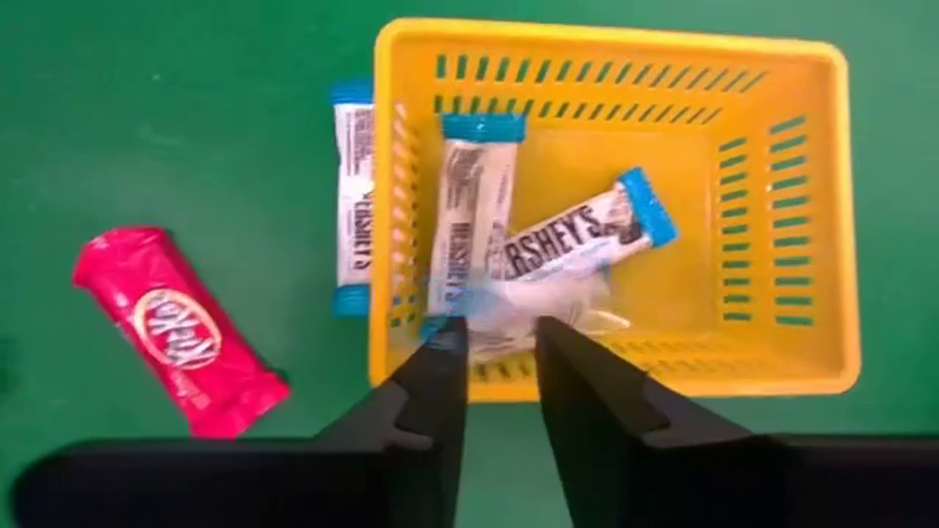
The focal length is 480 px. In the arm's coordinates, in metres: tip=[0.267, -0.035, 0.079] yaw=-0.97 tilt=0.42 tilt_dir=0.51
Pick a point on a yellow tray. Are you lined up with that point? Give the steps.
Yellow tray: pixel (822, 220)
Going straight down, the gripper lands at: (485, 319)
Gap right in the image ≈ 0.111 m
Gap up in the image ≈ 0.036 m
Image right, in the arm's axes = (cos(yaw), sin(yaw)) = (cos(-0.97), sin(-0.97)) = (0.565, -0.825)
Image up, in the arm's axes = (-sin(yaw), cos(yaw)) = (0.825, 0.565)
Move = gap right × image right + gap up × image up = 0.111 × (0.565, -0.825) + 0.036 × (0.825, 0.565) = (0.092, -0.071) m
Goal = tip + move = (0.267, -0.035) + (0.092, -0.071) = (0.359, -0.106) m
Length of the move = √(0.092² + (-0.071)²) = 0.116 m
Lined up (within 0.02 m)? 0.116 ≥ 0.02, so no
